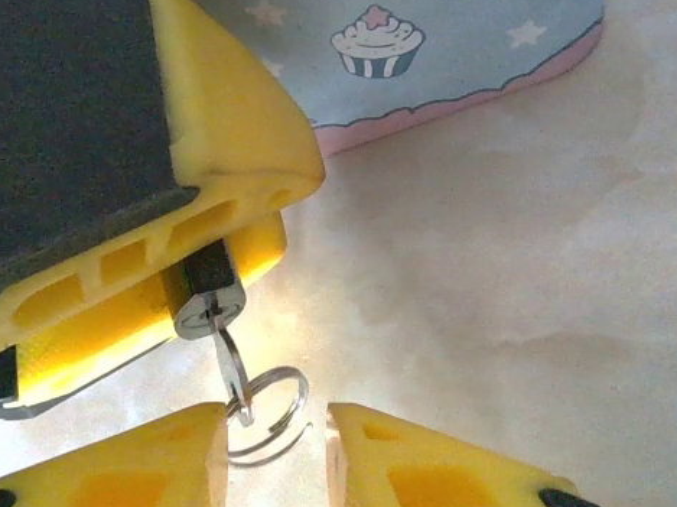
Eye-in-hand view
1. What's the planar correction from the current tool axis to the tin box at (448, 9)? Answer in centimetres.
right 3.0, up 6.2
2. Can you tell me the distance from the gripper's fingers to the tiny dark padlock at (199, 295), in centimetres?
2.7
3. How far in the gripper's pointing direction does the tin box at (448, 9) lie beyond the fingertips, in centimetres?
3.7
